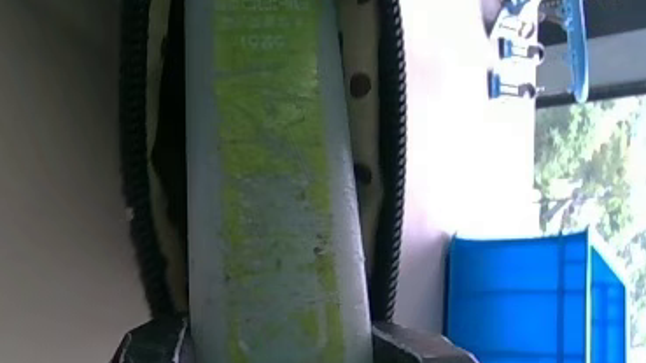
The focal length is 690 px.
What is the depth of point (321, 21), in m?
0.11
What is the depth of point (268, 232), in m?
0.09
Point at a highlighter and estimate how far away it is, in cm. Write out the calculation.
Pixel: (277, 263)
Edge pixels: (191, 323), (370, 320)
Apparent span = √((370 - 191)² + (323 - 320)²) = 179 px
Physical span ≈ 2.3 cm
Distance = focal length · physical span / apparent span = 690 · 2.3 / 179 = 8.9 cm
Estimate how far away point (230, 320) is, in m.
0.09
